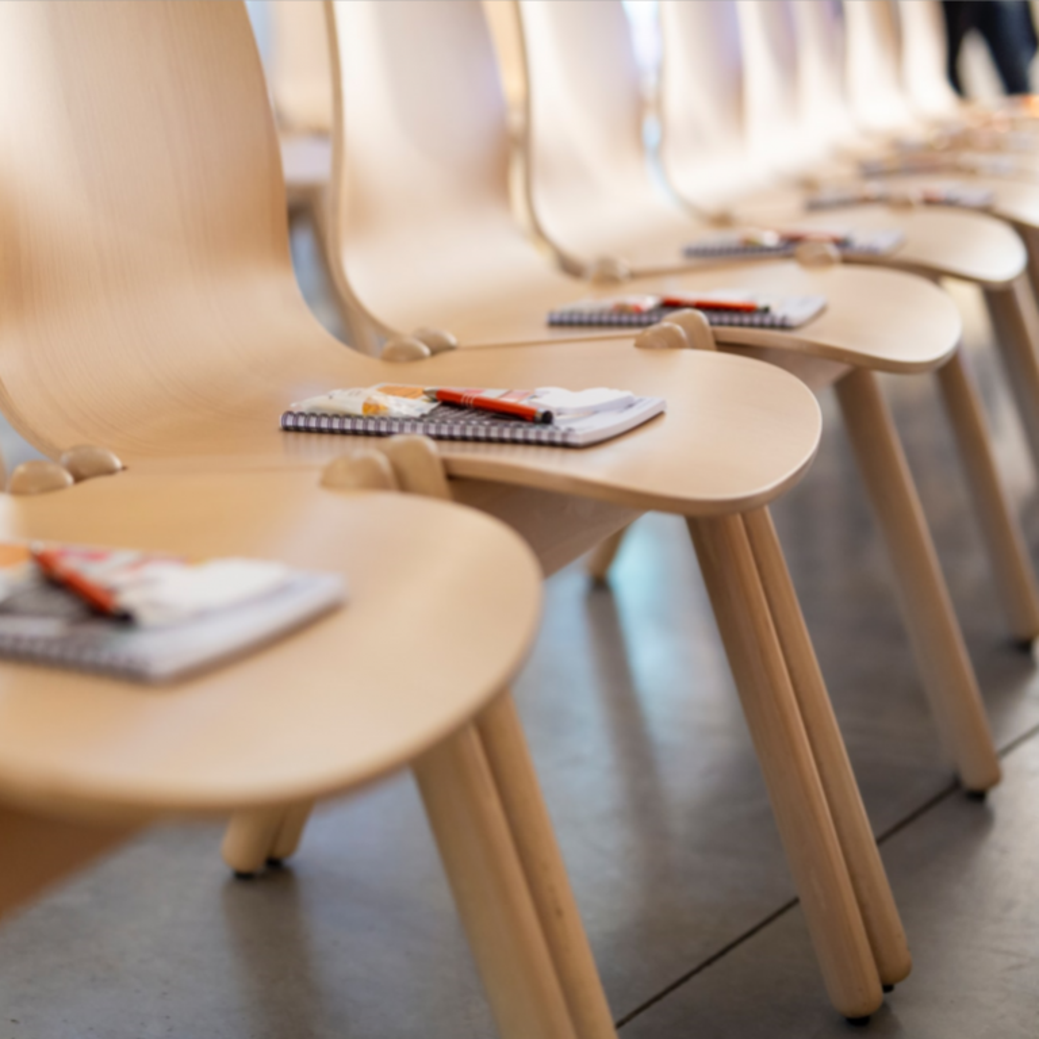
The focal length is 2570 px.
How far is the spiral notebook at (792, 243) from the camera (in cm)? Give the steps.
Edge pixels: (685, 245), (901, 241)
True size across the view ≈ 23.4 cm
Apparent size = √((901 - 685)² + (245 - 241)²) = 216 px
Distance from the camera = focal length × true size / apparent size = 2570 × 23.4 / 216 = 278.4 cm
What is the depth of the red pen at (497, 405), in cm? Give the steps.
Edge pixels: (427, 390), (553, 417)
True size across the view ≈ 10.2 cm
Apparent size = √((553 - 427)² + (417 - 390)²) = 129 px
Distance from the camera = focal length × true size / apparent size = 2570 × 10.2 / 129 = 203.2 cm
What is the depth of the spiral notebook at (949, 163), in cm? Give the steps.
Edge pixels: (861, 163), (1038, 165)
True size across the view ≈ 26.2 cm
Apparent size = √((1038 - 861)² + (165 - 163)²) = 177 px
Distance from the camera = focal length × true size / apparent size = 2570 × 26.2 / 177 = 380.4 cm
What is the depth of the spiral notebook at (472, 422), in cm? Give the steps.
Edge pixels: (293, 407), (644, 422)
True size across the view ≈ 27.4 cm
Apparent size = √((644 - 293)² + (422 - 407)²) = 351 px
Distance from the camera = focal length × true size / apparent size = 2570 × 27.4 / 351 = 200.6 cm
